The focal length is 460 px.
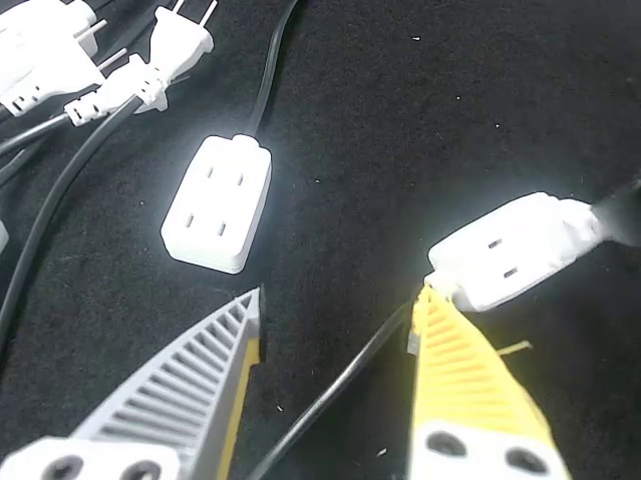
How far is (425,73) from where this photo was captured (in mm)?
226

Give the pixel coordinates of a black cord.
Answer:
(330, 396)

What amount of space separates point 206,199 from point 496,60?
16.7cm

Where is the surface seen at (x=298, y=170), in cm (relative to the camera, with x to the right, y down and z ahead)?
(-1.0, -3.0, 19.6)

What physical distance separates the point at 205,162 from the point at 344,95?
8.1cm

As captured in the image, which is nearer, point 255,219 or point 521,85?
point 255,219

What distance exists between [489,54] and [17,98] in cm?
21.6

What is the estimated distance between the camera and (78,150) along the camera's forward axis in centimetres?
17.4

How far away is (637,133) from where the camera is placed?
22.5cm

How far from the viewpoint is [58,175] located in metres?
0.180

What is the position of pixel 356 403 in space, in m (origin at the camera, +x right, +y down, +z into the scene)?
(0.013, 0.057, 0.161)

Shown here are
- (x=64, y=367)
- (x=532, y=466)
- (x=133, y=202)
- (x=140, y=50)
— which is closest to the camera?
(x=532, y=466)

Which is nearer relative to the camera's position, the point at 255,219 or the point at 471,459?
the point at 471,459

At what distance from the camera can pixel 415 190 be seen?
0.651ft

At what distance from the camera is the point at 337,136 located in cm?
20.5

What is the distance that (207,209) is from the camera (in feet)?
0.529

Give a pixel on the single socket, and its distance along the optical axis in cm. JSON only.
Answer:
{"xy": [511, 252], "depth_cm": 16.4}

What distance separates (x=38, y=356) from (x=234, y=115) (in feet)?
0.398

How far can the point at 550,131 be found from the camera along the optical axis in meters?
0.219
